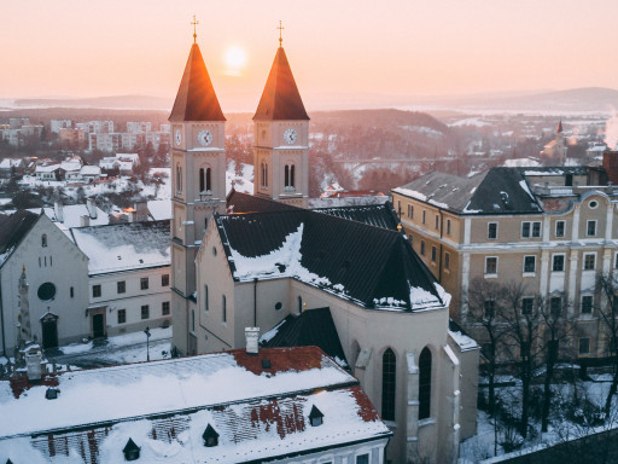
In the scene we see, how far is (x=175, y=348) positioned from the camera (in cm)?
5833

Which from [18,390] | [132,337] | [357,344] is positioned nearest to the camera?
[18,390]

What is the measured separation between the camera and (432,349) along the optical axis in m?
40.3

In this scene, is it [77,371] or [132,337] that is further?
[132,337]

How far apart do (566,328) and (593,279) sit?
15.6 feet

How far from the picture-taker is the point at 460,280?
54.0 m

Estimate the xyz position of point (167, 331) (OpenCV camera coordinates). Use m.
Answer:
(-12.07, 8.48, 64.85)

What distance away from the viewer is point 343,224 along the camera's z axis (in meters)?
46.1

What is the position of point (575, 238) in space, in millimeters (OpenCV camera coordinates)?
(19191, 478, 54124)

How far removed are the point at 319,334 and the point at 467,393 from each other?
376 inches

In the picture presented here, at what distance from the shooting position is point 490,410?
46.7m

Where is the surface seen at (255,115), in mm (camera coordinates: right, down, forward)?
(-4313, -9366, 61046)

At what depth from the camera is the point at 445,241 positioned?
56026mm

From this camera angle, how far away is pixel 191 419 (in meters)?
31.5

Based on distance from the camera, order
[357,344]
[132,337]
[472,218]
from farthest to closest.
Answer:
[132,337] > [472,218] > [357,344]

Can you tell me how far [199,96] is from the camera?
54.9 m

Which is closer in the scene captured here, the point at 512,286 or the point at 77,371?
the point at 77,371

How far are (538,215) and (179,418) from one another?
32355mm

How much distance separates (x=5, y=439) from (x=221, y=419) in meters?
8.29

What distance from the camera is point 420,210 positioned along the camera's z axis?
201ft

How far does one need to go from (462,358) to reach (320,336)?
868 centimetres

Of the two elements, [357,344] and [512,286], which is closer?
[357,344]

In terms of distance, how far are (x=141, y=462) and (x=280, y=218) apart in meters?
22.7
